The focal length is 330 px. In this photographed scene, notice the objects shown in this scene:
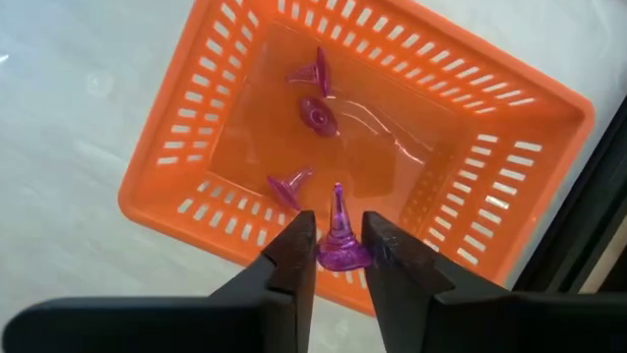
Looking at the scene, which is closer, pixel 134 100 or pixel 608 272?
pixel 134 100

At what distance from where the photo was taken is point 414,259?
0.074 meters

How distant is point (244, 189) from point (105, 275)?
0.300 feet

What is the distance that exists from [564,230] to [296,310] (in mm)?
195

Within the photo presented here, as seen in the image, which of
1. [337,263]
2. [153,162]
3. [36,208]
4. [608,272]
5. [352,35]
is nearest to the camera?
[337,263]

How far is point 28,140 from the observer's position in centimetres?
16.6

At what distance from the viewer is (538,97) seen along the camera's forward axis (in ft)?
0.425

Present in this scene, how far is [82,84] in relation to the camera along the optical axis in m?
0.163

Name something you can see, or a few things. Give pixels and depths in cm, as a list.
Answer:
- purple cone-shaped trinket (341, 246): 9.7 cm
- orange basket (175, 145): 13.3 cm

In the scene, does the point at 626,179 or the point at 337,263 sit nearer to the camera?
the point at 337,263

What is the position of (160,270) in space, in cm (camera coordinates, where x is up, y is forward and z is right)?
(-5.2, 18.2, -8.5)

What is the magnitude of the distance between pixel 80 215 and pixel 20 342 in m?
0.168

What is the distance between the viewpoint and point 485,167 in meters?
0.163

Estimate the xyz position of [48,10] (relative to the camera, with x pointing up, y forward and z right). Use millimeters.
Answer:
(79, 156, -127)

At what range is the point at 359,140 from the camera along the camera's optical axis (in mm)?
176

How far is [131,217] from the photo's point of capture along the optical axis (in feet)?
0.389

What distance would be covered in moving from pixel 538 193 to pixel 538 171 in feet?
0.033

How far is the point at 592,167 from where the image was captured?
18.5cm
